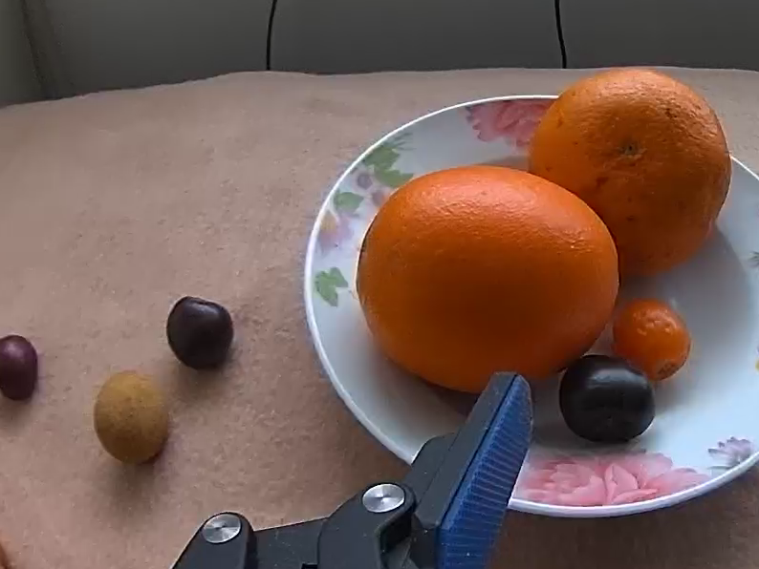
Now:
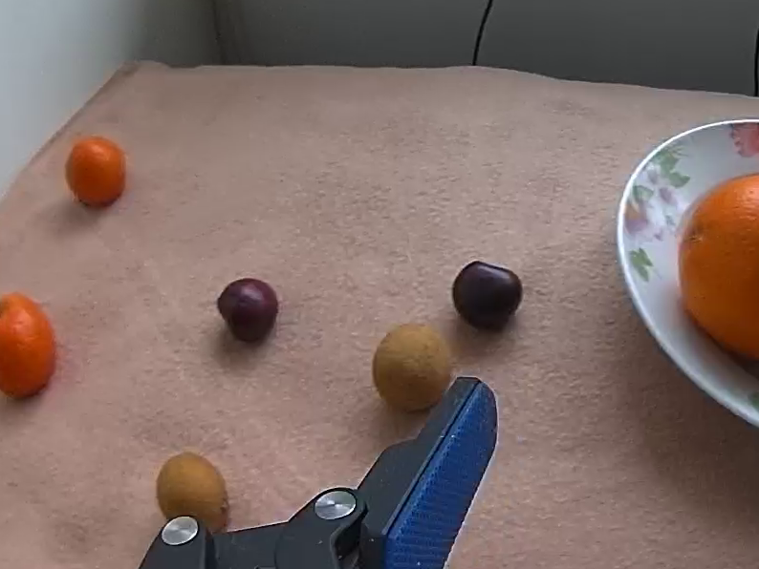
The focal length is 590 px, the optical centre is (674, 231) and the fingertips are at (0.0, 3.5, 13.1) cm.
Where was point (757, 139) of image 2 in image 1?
[500, 120]
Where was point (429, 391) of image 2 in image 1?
[141, 444]
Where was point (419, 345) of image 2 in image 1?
[121, 396]
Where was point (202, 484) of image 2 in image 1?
out of view
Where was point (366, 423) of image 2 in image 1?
[105, 477]
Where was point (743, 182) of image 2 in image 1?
[417, 183]
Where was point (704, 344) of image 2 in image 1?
[394, 376]
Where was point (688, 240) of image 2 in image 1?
[359, 257]
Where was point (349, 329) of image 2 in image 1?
[92, 379]
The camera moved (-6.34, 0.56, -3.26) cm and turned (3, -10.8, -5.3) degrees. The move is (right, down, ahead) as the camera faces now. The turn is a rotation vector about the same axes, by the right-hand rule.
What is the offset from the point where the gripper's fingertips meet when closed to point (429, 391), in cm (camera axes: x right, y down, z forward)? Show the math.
Same point in image 1: (141, 444)
Lens distortion: too large to triangulate
Estimated depth ≈ 16.7 cm
Right of the camera ≈ -7.6 cm
Down from the camera ≈ 5.0 cm
From the fingertips = (right, down, depth) - fingertips = (-7.6, 5.0, 16.7) - (0.0, 3.5, 13.1) = (-7.6, 1.5, 3.6) cm
Between the fingers? no
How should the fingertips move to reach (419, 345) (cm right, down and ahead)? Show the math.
Same point in image 1: (121, 396)
Lens distortion: too large to triangulate
Estimated depth ≈ 16.7 cm
Right of the camera ≈ -7.9 cm
Down from the camera ≈ 3.5 cm
From the fingertips = (right, down, depth) - fingertips = (-7.9, 3.5, 16.7) - (0.0, 3.5, 13.1) = (-7.9, 0.0, 3.6) cm
Between the fingers? no
